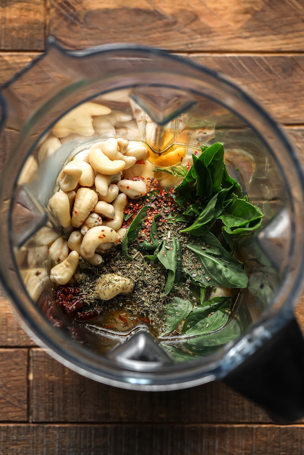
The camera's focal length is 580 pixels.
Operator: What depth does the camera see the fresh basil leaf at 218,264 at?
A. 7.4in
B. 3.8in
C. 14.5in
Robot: C
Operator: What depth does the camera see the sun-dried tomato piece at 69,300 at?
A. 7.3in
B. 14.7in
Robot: B
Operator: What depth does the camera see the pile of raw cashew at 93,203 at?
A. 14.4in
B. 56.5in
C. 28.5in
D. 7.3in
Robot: A
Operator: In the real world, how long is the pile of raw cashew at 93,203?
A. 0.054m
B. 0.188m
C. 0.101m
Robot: C
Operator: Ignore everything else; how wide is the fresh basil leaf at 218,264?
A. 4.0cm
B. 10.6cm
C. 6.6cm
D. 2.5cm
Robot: D
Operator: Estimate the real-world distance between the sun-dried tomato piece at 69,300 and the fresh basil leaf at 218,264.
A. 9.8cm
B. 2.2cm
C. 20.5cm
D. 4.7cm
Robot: A
